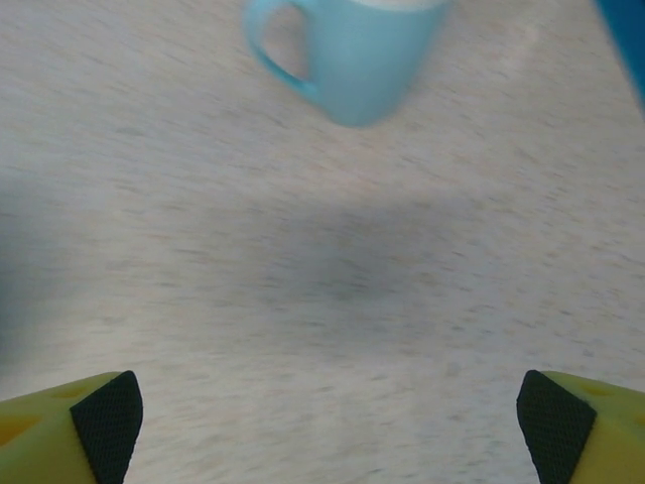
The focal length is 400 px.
1. Check whether pixel (115, 167) lies at a greater depth than pixel (497, 452). Reply YES or NO.
YES.
2. Check whether pixel (541, 123) lies at a greater depth than pixel (279, 343). Reply YES or NO.
YES.
3. Check whether pixel (105, 345) lies at a greater depth than pixel (185, 61). Reply YES or NO.
NO.
4. Depth of pixel (446, 100) from the viewer?
304 mm.
5. What is the Euclidean distance between pixel (115, 167) and pixel (279, 343)?
156 mm.
